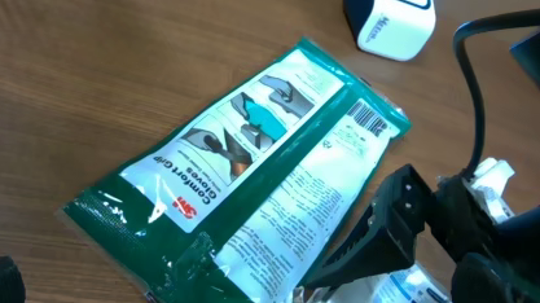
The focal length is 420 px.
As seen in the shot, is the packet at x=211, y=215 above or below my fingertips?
Above
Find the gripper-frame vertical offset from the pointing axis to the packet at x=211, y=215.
94 mm down
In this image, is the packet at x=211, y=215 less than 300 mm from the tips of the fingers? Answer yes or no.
Yes
